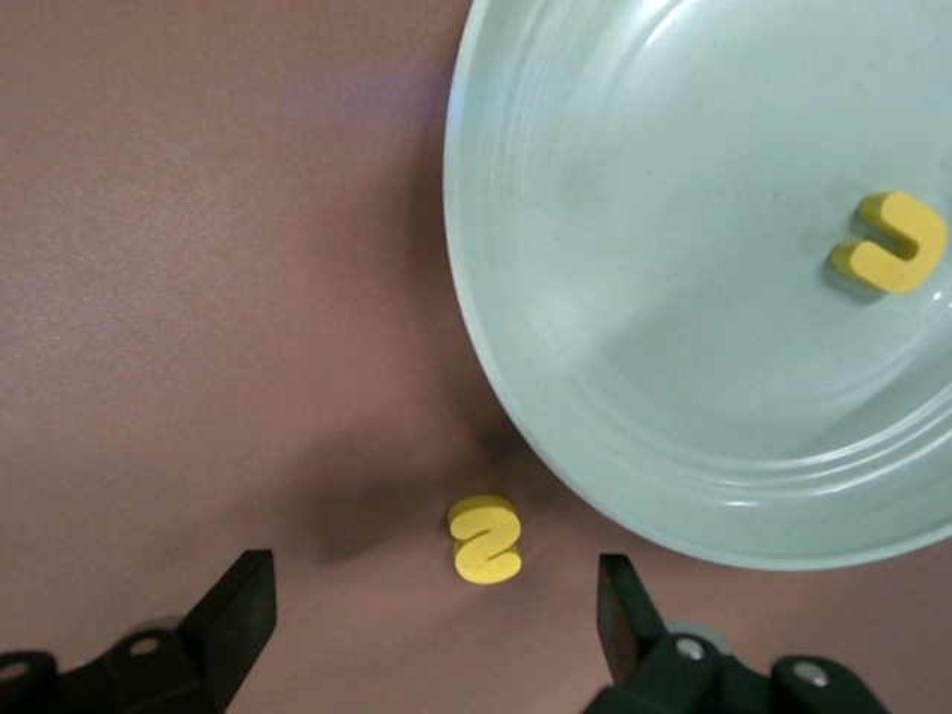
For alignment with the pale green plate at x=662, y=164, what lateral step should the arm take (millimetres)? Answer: Around 58 mm right.
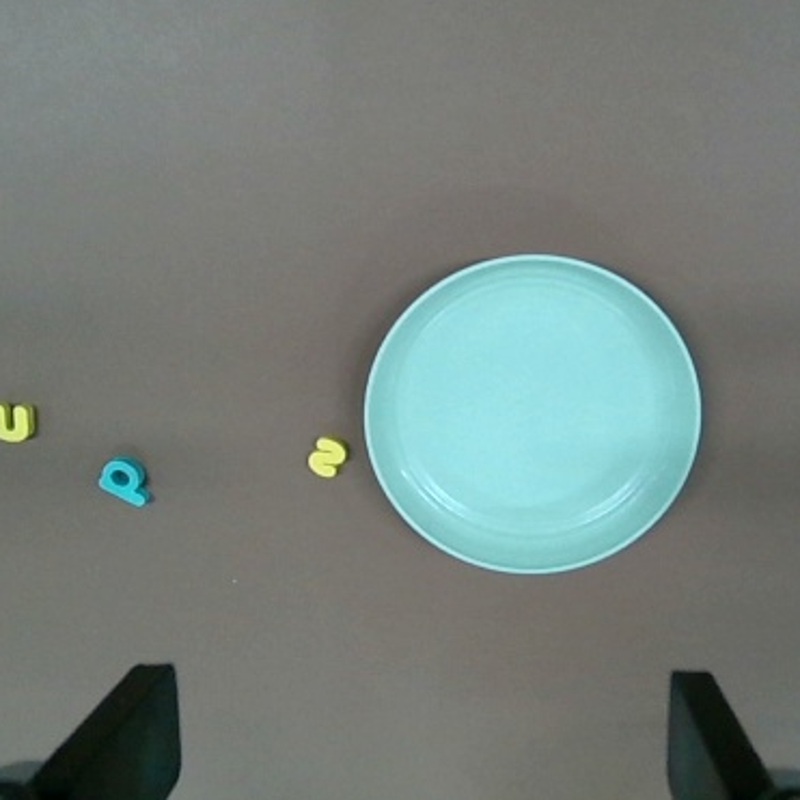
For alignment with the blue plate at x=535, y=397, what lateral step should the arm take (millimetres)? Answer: Around 44 mm right.
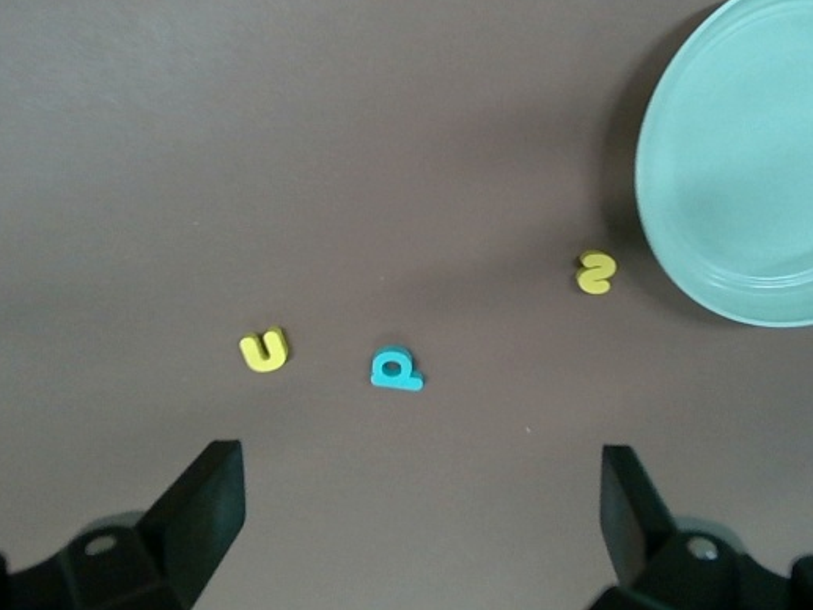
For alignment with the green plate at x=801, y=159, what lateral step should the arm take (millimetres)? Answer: Around 204 mm right.
